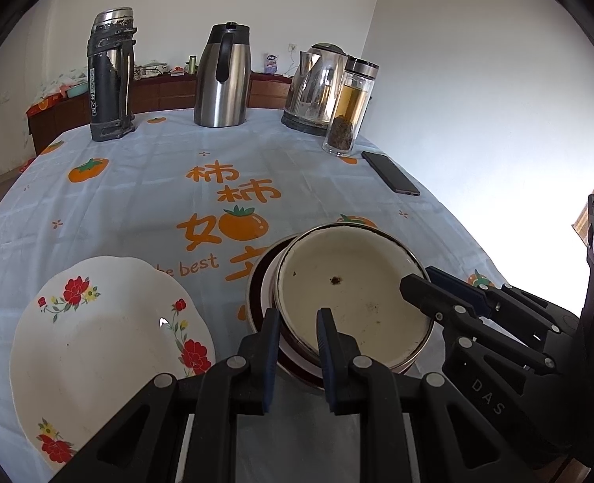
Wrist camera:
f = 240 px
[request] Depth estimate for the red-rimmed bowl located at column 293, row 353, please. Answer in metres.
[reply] Estimated at 0.118 m.
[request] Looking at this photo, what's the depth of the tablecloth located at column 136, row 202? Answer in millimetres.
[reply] Looks like 265 mm.
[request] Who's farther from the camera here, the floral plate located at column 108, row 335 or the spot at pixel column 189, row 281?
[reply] Farther: the spot at pixel column 189, row 281
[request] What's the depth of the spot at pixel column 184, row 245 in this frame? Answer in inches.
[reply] The camera is 9.1 in from the spot at pixel column 184, row 245.
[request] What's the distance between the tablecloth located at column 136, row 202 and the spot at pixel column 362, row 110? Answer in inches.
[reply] Roughly 17.3 in.
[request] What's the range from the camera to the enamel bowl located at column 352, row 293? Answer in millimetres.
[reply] 173 mm, roughly.
